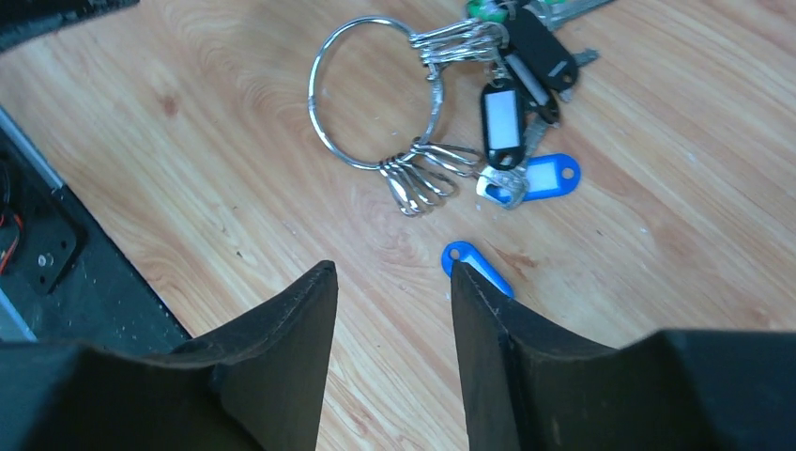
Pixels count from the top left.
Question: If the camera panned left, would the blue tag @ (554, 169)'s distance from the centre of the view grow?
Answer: Yes

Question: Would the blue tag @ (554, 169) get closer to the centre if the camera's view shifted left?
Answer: No

